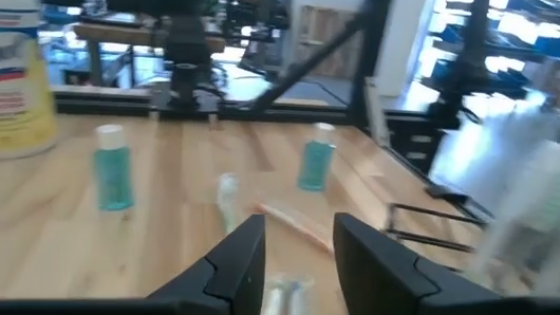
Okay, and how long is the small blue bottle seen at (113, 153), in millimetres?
93 mm
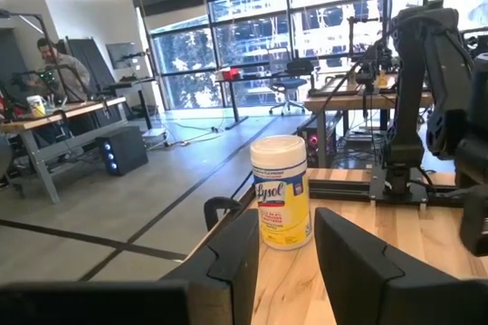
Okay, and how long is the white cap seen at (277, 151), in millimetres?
99 mm
